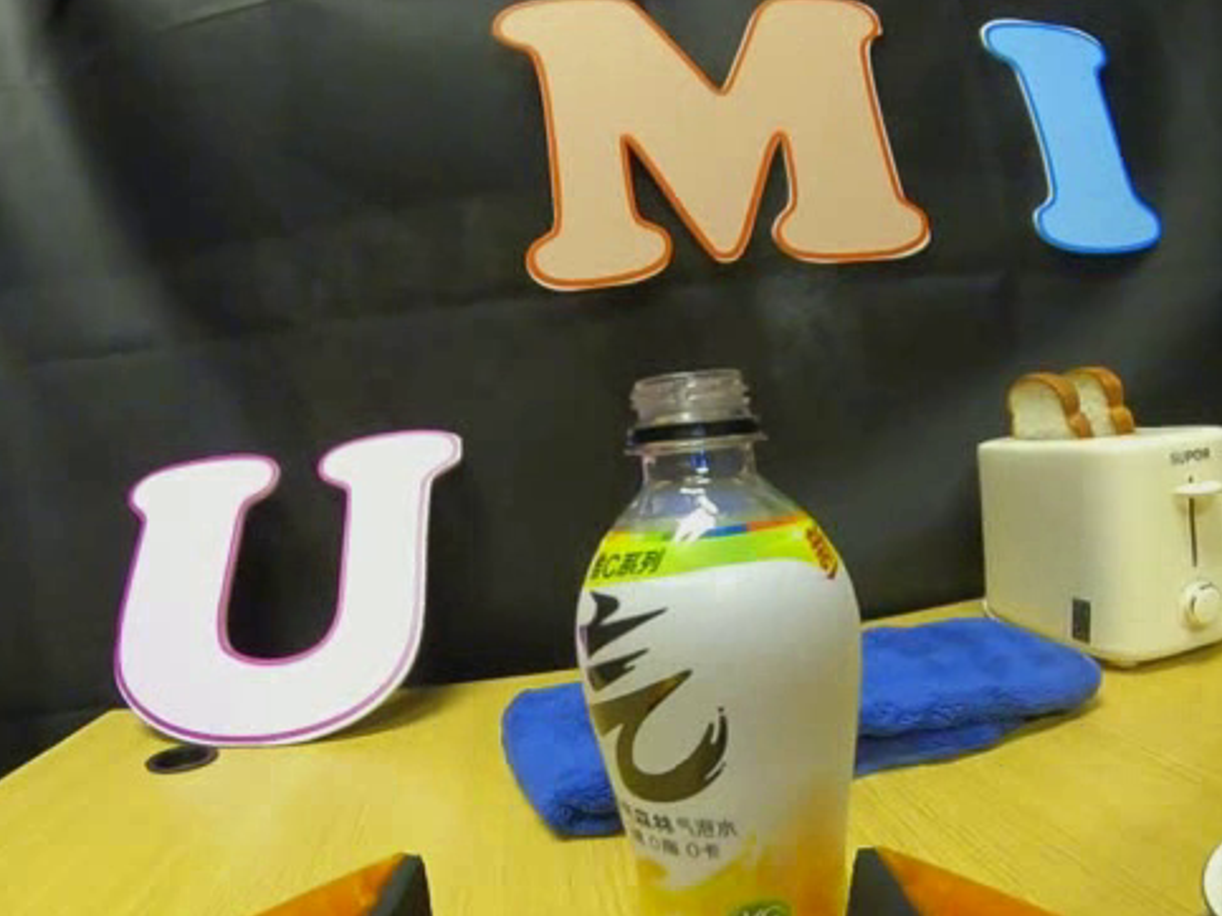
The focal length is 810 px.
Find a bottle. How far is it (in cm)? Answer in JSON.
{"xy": [719, 606], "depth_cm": 14.6}
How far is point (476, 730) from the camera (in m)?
0.51
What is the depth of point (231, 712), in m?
0.50
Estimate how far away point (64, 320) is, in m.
0.57
